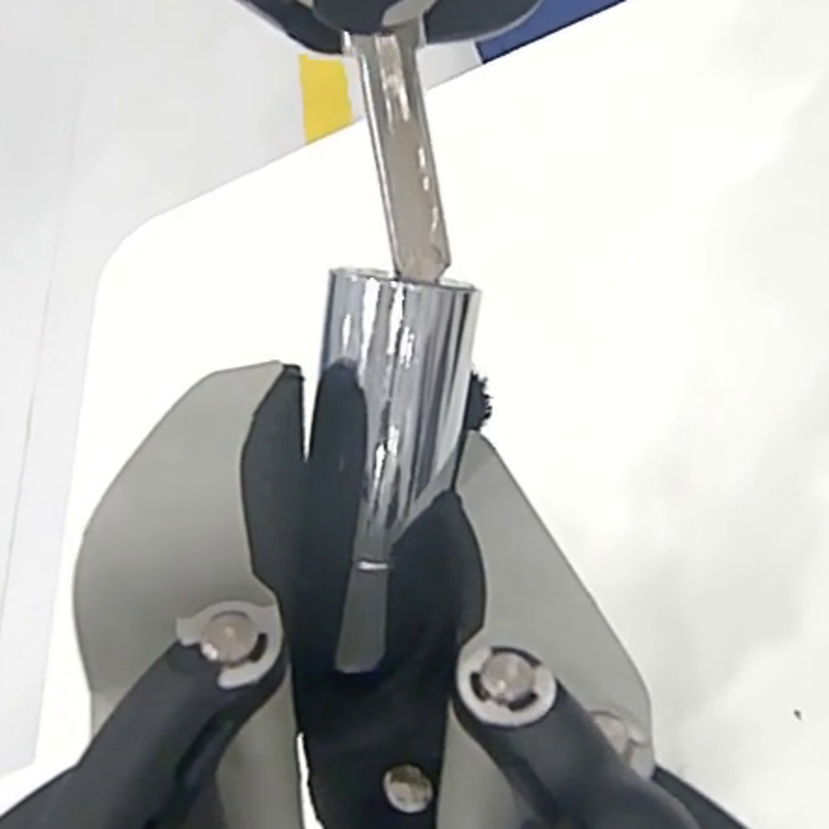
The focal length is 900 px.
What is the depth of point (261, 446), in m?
0.11
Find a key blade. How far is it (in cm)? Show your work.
Location: (410, 174)
Edge pixels: (383, 38), (421, 283)
Size in pixels = √((421 − 383)² + (283 − 38)²) = 248 px
Physical size ≈ 3.0 cm
Depth = focal length × physical size ÷ size in pixels = 900 × 3.0 ÷ 248 = 10.9 cm
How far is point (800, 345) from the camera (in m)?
0.40
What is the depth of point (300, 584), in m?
0.11
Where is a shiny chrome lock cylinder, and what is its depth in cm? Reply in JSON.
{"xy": [395, 386], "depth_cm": 10.8}
